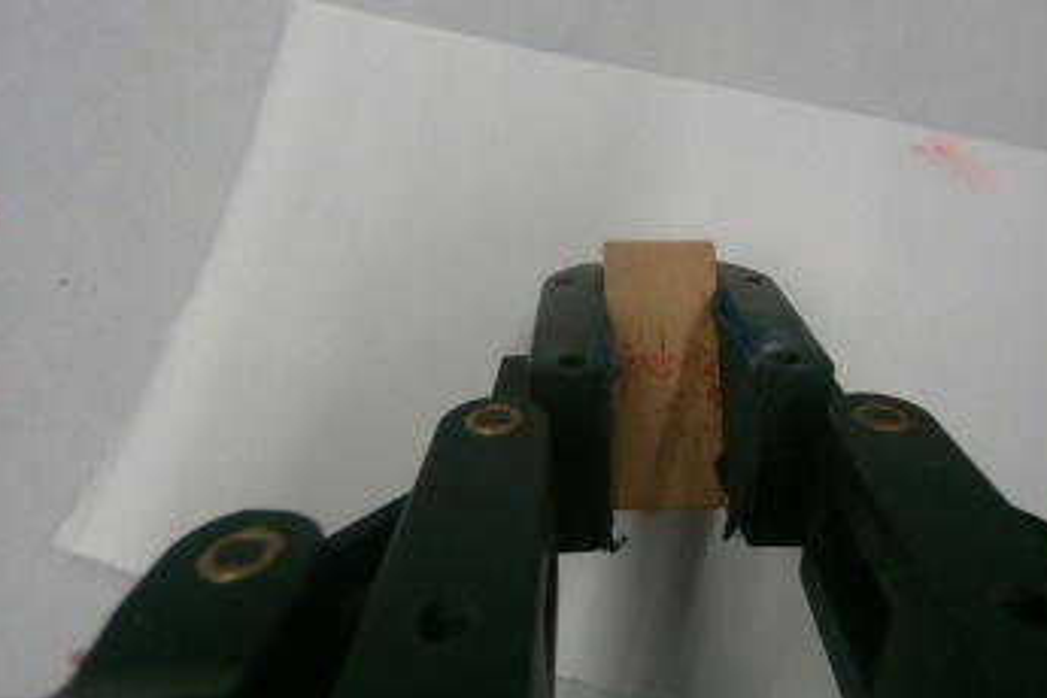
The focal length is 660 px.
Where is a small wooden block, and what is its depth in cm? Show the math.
Position in the image: (660, 274)
Edges: (660, 242), (667, 509)
Span in pixels = √((667 - 660)² + (509 - 242)²) = 267 px
Actual span ≈ 3.9 cm
Depth = focal length · actual span / span in pixels = 660 · 3.9 / 267 = 9.6 cm
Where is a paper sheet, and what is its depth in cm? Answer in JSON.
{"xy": [459, 156], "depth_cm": 11.6}
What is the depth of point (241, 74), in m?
0.119
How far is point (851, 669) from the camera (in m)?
0.071
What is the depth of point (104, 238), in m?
0.114
